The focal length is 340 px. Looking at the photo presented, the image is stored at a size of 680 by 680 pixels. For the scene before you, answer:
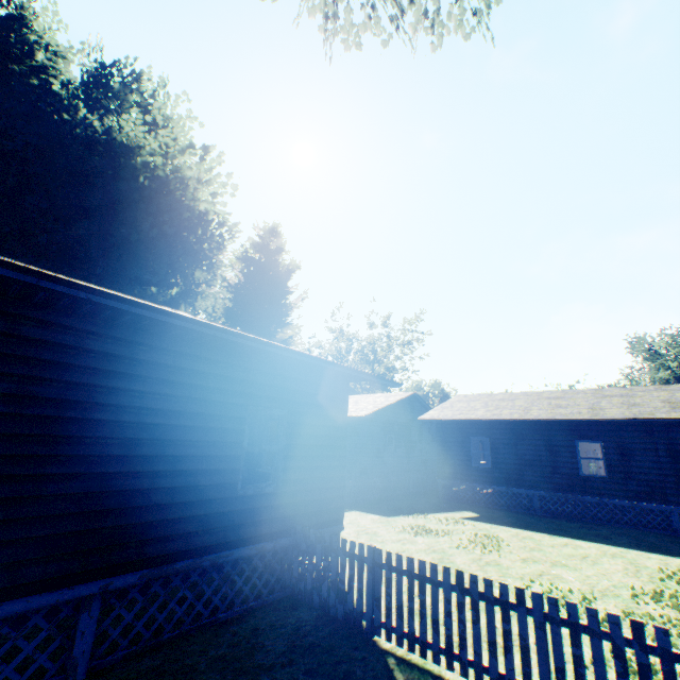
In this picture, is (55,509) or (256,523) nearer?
(55,509)

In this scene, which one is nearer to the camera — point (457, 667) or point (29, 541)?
point (29, 541)

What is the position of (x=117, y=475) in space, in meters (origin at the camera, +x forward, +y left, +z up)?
(4.80, 3.14, -1.91)

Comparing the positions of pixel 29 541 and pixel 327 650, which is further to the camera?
pixel 327 650

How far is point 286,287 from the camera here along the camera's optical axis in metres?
19.1

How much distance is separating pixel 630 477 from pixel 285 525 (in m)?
16.1

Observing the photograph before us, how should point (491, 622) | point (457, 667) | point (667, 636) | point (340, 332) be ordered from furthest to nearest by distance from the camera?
1. point (340, 332)
2. point (457, 667)
3. point (491, 622)
4. point (667, 636)

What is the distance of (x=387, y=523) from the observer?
13.2m

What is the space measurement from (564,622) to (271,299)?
16.7m

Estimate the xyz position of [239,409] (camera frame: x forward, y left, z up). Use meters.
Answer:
(6.45, 1.91, -1.32)

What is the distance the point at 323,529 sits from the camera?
757 centimetres

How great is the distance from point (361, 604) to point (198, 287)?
20813 millimetres

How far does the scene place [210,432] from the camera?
595 centimetres

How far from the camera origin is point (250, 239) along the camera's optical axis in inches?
819

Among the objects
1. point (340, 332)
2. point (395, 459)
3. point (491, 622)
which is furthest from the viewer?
point (340, 332)

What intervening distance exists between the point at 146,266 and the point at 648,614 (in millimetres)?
26286

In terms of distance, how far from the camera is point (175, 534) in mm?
5266

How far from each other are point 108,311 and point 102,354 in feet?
2.39

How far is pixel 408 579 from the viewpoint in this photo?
5242mm

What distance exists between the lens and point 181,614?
525cm

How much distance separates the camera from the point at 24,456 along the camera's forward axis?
4102 mm

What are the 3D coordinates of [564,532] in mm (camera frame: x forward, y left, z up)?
(13133, -8680, -7449)

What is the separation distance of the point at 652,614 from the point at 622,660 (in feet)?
15.8
